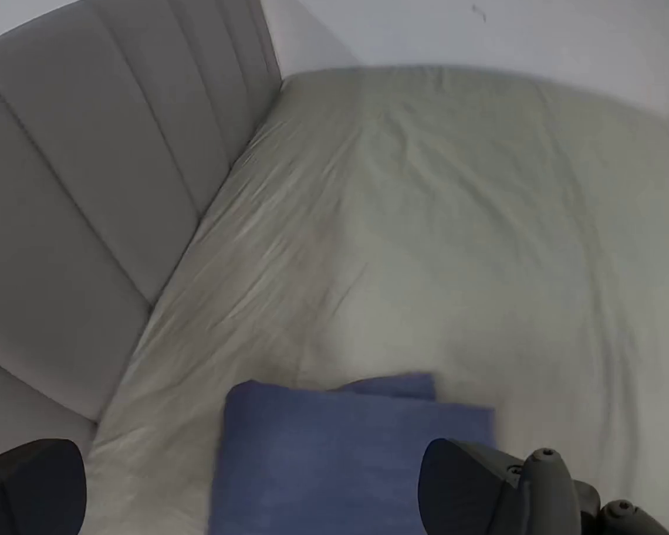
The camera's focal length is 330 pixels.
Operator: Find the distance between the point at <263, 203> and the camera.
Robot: 484 mm
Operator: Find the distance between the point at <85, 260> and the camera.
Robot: 260 mm
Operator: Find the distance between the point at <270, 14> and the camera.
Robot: 770 mm
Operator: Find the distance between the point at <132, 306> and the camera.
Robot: 331 mm
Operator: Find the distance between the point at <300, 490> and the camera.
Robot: 225 mm
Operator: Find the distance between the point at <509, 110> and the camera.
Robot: 629 mm
